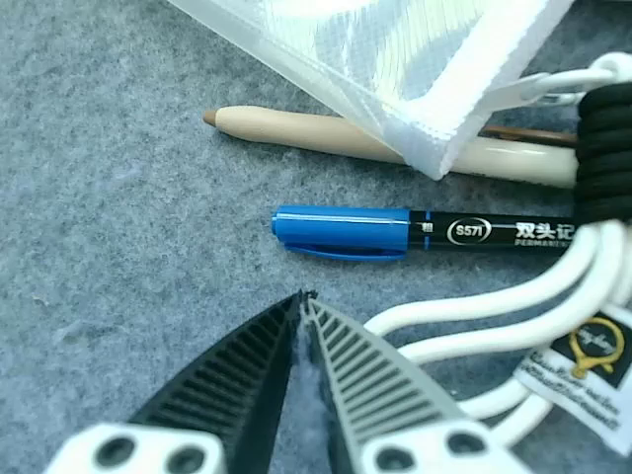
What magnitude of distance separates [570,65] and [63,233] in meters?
0.175

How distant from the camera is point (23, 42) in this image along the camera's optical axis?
0.550ft

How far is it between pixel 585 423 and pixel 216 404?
9.3 centimetres

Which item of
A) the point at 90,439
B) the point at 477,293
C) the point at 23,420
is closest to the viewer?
the point at 90,439

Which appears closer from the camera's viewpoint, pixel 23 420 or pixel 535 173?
pixel 535 173

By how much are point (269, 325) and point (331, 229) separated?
0.115ft

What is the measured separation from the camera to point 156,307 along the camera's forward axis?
0.494 feet

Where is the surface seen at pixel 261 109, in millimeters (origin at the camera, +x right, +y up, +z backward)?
(-18, 42, -144)

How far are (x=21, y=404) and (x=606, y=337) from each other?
0.187m

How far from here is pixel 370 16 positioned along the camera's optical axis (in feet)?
0.445

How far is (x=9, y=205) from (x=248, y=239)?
9.3 centimetres

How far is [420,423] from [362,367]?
0.021 meters

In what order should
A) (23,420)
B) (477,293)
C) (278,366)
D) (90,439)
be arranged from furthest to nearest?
(23,420) → (477,293) → (278,366) → (90,439)

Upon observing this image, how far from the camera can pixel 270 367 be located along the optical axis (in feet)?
0.337

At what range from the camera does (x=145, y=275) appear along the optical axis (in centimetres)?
15.2

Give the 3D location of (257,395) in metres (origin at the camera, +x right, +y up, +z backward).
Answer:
(-0.013, -0.033, -0.093)

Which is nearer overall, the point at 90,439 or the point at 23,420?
the point at 90,439

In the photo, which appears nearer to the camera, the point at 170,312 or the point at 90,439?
the point at 90,439

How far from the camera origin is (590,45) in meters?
0.131

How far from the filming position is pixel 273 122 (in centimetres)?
14.2

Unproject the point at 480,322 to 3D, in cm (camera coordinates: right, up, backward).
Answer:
(4.9, -2.5, -13.4)

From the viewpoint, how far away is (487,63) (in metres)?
0.112

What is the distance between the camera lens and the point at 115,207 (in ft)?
0.511
